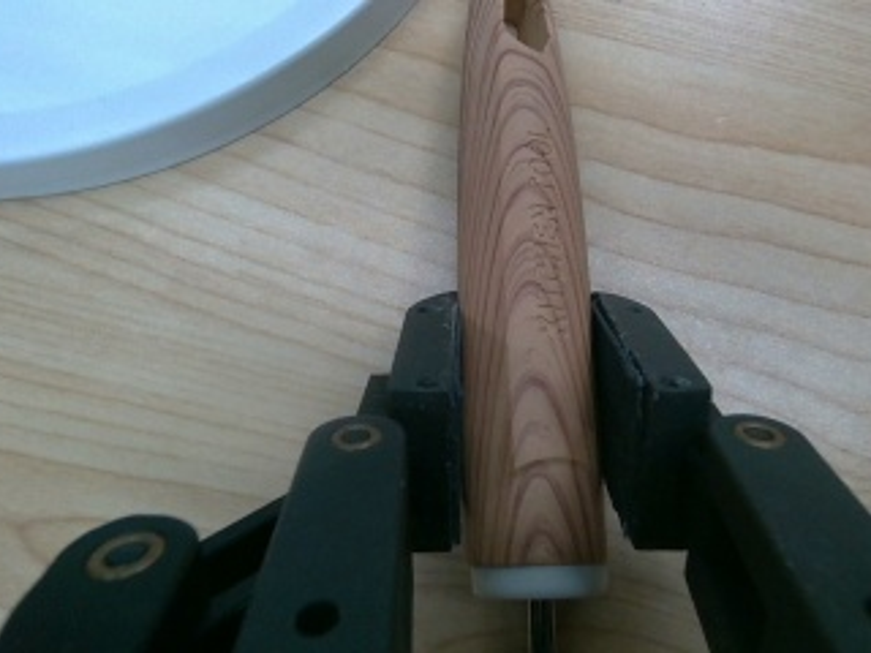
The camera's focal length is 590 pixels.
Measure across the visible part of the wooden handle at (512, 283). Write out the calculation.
True size ≈ 2.0 cm
Opposite edges: (458, 285), (586, 281)
Size in the image = sqrt((586 - 458)^2 + (285 - 281)^2) = 128 px
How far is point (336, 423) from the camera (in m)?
0.072
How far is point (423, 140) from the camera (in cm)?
12.4
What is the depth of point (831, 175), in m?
0.123
